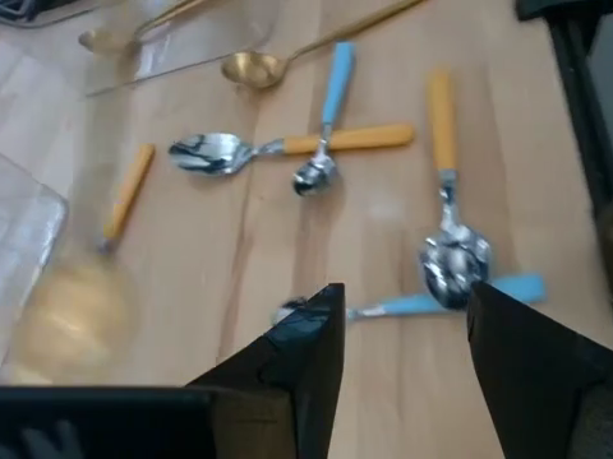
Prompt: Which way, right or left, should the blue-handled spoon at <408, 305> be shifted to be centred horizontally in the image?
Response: Left.

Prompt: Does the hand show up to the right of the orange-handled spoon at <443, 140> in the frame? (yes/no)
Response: No.

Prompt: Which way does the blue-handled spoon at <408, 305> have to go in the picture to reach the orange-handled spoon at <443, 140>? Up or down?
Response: Up.

